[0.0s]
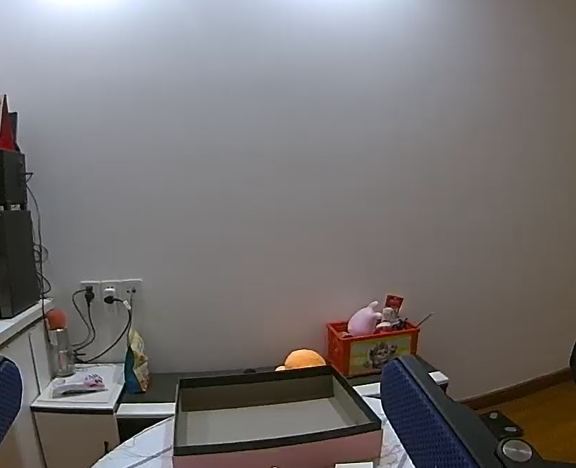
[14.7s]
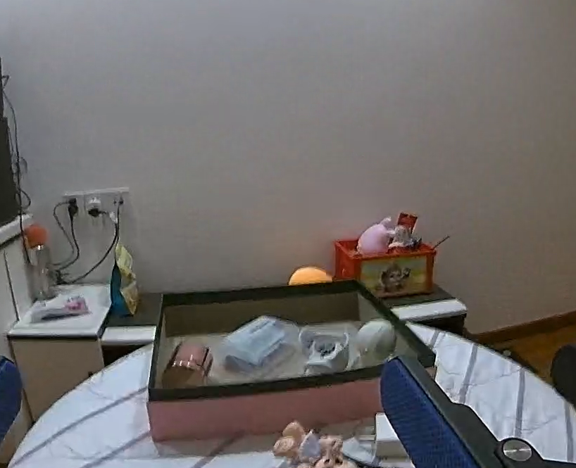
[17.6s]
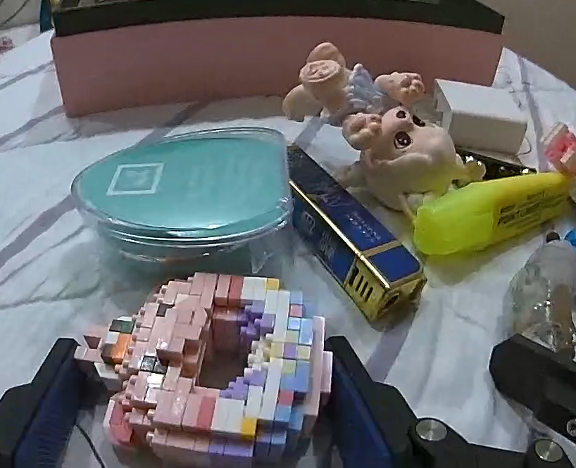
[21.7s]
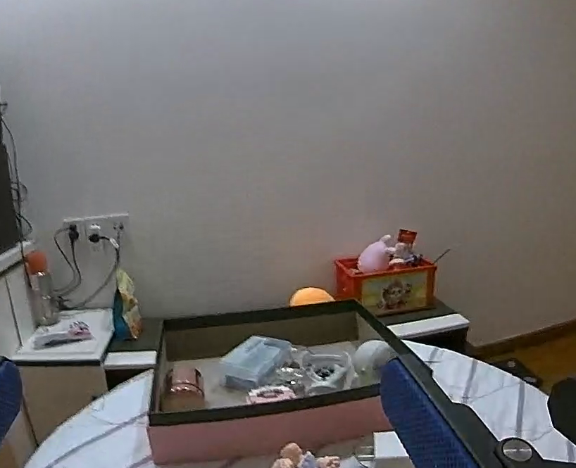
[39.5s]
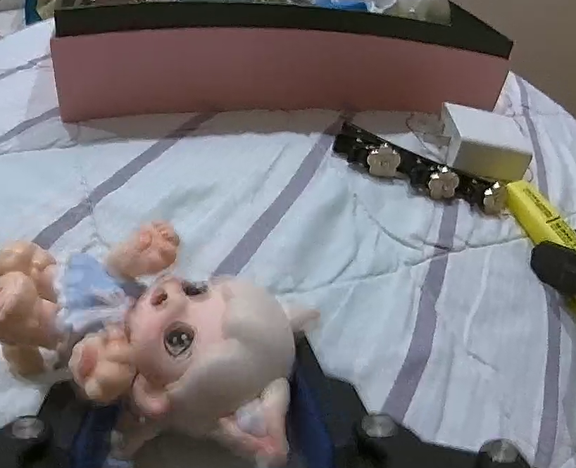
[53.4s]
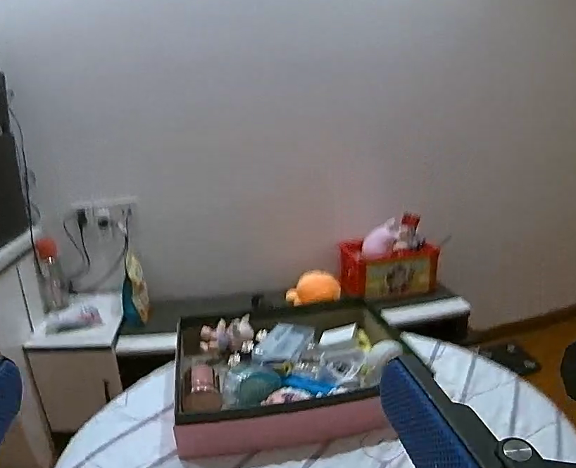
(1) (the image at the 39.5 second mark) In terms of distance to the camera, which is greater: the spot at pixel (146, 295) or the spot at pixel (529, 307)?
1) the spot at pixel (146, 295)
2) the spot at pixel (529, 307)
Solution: 2
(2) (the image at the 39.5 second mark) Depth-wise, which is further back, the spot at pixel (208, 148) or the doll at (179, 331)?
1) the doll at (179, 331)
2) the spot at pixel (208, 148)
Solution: 2
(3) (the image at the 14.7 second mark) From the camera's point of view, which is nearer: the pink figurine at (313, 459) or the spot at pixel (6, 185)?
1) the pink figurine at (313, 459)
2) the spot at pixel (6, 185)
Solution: 1
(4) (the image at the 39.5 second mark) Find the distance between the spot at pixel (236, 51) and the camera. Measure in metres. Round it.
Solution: 0.2 meters.
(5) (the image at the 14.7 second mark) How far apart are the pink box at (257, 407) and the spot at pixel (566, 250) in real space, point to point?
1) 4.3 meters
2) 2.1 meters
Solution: 2
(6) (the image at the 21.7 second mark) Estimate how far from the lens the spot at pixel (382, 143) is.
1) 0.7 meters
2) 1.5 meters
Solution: 2
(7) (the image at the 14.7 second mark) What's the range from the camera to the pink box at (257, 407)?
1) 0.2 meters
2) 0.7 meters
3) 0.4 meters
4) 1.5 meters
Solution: 3
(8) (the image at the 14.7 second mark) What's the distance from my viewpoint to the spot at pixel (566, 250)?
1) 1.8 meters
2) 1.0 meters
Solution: 1
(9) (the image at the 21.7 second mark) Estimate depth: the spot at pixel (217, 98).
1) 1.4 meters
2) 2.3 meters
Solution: 1
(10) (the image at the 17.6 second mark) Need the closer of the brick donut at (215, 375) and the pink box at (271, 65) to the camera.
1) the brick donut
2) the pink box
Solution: 1
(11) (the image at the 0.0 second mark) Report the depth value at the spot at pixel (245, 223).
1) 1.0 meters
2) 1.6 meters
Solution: 2
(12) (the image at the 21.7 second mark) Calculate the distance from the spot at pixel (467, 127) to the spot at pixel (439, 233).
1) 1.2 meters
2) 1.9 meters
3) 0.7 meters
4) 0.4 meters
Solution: 4
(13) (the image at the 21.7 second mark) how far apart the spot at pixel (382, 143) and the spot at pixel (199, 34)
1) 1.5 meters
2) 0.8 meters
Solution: 2
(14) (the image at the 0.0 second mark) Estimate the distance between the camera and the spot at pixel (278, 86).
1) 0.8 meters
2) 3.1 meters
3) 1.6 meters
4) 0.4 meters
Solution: 3
